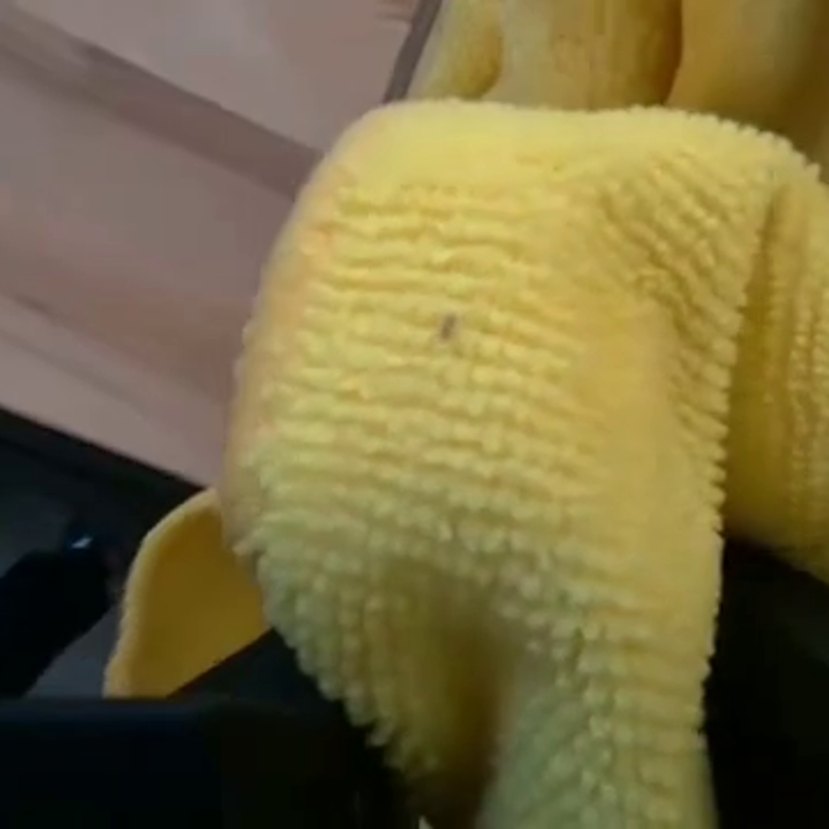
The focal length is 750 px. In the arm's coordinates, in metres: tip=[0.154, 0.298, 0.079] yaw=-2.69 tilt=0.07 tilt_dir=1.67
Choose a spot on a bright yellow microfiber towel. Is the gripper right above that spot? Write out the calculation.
Bright yellow microfiber towel: pixel (579, 341)
Spot straight below the gripper: (545, 340)
Error right in the image: about -0.003 m
Error up in the image: about 0.042 m
Image right, in the arm's axes = (cos(yaw), sin(yaw)) = (cos(-2.69), sin(-2.69)) = (-0.900, -0.436)
Image up, in the arm's axes = (-sin(yaw), cos(yaw)) = (0.436, -0.900)
Move = error right * image right + error up * image up = -0.003 * (-0.900, -0.436) + 0.042 * (0.436, -0.900) = (0.021, -0.036) m
Goal = tip + move = (0.154, 0.298) + (0.021, -0.036) = (0.175, 0.262) m
Length of the move = sqrt(0.021^2 + (-0.036)^2) = 0.042 m
Lined up (within 0.02 m)? 0.042 >= 0.02, so no
